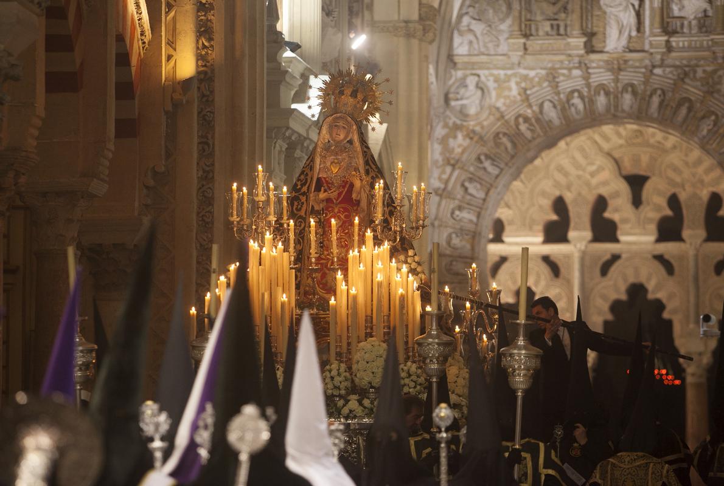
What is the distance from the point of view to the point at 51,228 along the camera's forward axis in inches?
624

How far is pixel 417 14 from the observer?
123ft

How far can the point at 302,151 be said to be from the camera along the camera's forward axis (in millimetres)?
28354

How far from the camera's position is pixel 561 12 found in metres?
42.2

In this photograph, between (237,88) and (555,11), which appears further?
(555,11)

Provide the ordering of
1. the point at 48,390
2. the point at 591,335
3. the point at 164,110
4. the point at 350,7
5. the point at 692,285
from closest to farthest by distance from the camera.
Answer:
the point at 48,390 < the point at 591,335 < the point at 164,110 < the point at 350,7 < the point at 692,285

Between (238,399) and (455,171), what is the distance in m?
35.3

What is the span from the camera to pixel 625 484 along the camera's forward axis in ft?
39.4

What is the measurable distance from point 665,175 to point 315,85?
1663 centimetres

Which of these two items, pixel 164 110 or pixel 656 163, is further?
pixel 656 163

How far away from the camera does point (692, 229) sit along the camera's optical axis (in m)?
43.8

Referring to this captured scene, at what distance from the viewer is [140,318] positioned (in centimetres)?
652

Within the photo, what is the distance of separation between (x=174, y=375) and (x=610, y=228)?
3770cm

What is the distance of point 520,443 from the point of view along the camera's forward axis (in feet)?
37.0

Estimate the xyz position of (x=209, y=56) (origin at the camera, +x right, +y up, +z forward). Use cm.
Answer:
(-136, 167, 2106)

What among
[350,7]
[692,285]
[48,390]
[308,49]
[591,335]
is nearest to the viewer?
[48,390]

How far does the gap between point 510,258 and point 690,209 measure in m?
3.50

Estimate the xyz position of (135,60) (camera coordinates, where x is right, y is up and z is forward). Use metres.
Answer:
(-1.85, 1.49, 19.34)

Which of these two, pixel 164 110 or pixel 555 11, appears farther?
pixel 555 11

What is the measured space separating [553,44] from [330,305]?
2777cm

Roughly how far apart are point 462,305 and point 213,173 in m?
3.36

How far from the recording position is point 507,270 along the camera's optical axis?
44520 millimetres

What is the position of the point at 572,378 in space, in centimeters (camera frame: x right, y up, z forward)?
(125, -80, 1398)
